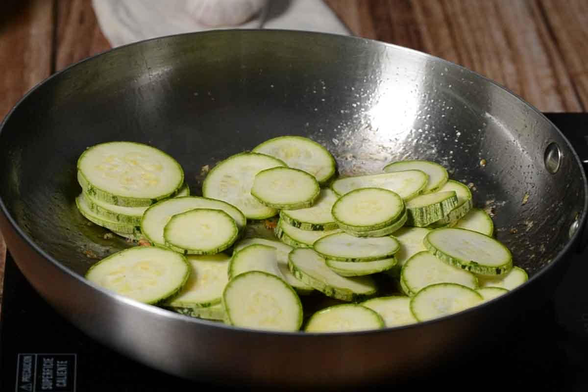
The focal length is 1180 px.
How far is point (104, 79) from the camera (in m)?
0.591
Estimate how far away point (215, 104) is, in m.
0.622
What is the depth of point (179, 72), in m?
0.613
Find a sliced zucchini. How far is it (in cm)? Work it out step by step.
Pixel: (128, 173)
Edge pixels: (77, 168), (182, 179)
Size in pixels = sqrt((182 - 77)^2 + (179 - 168)^2) = 106 px
Physical size: about 5.0 cm
Distance = focal length * physical size / size in pixels = 1180 * 5.0 / 106 = 55.7 cm
